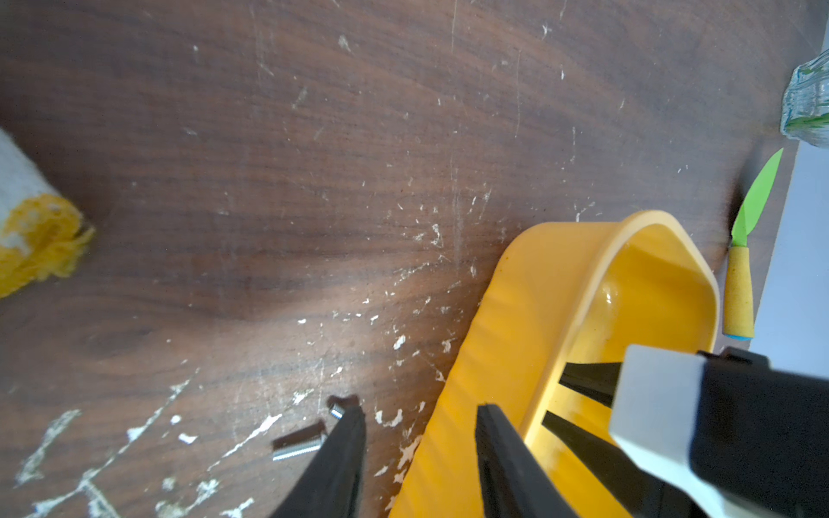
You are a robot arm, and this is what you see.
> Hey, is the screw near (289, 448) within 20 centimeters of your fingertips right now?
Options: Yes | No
Yes
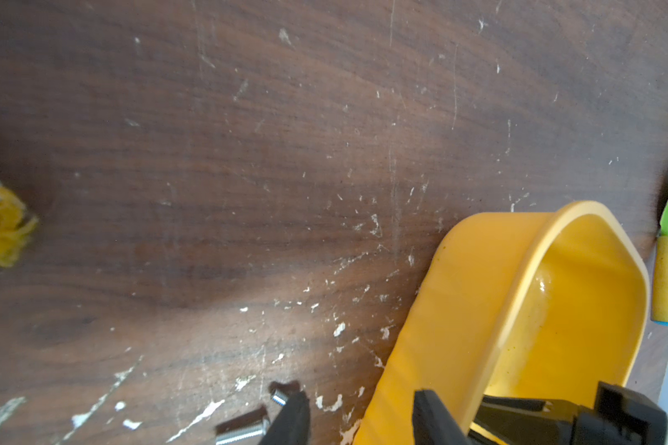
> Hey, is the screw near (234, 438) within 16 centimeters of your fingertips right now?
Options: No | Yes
Yes
